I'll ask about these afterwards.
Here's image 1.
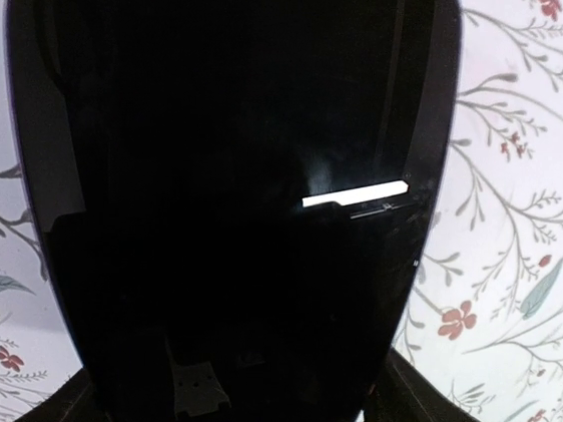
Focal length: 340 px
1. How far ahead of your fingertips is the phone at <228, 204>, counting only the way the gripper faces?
1.7 centimetres
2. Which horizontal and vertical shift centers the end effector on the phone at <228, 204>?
left by 0.5 centimetres and up by 4.4 centimetres
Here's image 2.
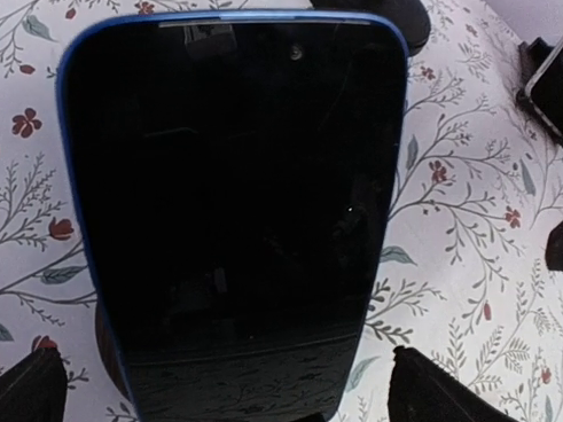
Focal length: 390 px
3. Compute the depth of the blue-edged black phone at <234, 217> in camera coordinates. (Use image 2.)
7.7 centimetres
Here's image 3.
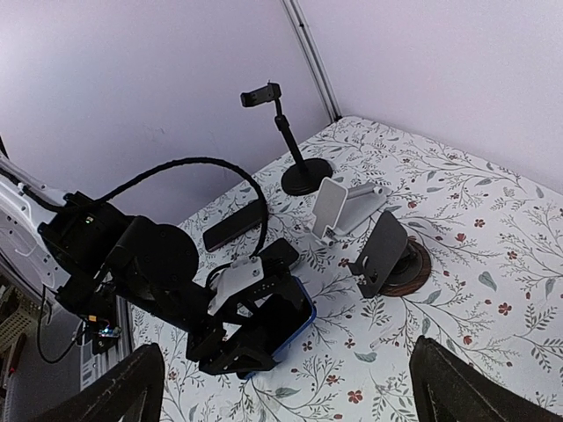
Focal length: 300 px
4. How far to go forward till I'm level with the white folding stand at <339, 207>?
34.0 centimetres
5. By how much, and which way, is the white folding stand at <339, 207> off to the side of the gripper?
right by 8.4 centimetres
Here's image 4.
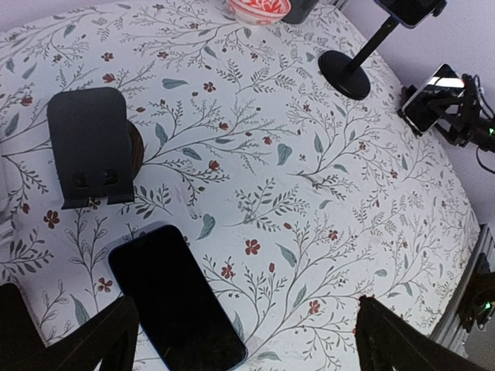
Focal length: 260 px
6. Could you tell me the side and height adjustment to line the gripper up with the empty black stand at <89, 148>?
left by 13.0 centimetres and up by 3.0 centimetres
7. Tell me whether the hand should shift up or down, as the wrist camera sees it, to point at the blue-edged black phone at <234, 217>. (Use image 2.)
up
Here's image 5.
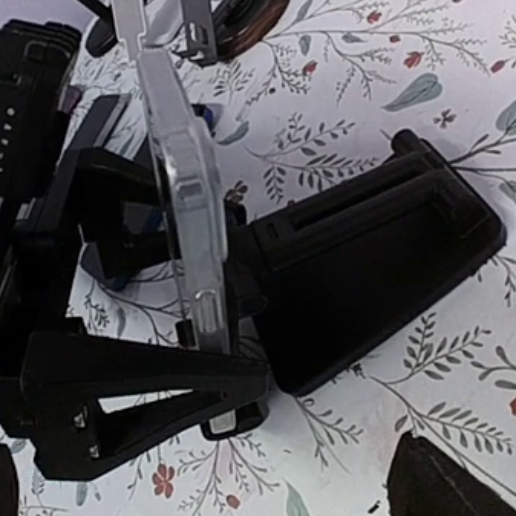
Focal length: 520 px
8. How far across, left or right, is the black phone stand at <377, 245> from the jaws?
right by 7.6 centimetres
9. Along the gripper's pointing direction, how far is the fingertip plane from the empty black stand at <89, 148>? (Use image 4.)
12.2 centimetres
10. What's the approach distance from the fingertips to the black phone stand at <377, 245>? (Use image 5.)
12.3 centimetres
